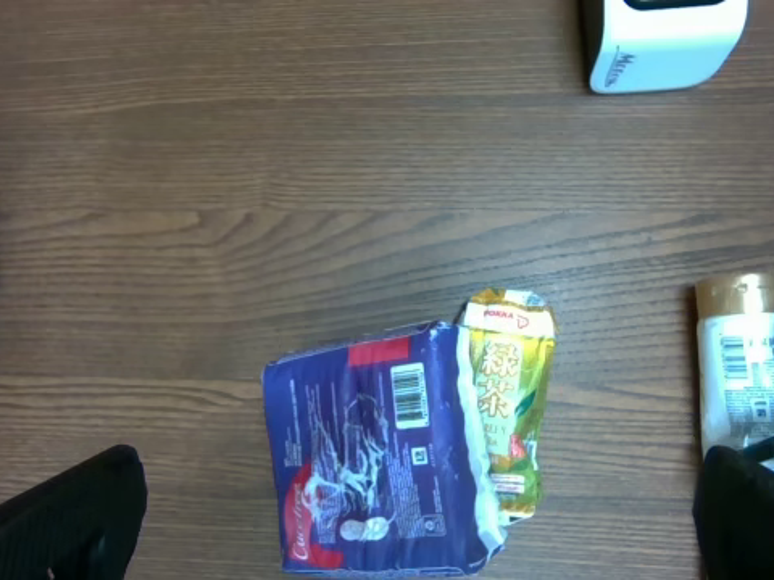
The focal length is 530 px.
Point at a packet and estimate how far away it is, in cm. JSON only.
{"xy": [507, 316], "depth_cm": 32.7}
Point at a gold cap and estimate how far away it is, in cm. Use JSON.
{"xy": [739, 292], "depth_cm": 32.9}
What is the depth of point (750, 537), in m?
0.074
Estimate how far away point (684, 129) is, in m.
0.378
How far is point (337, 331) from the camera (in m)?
0.369
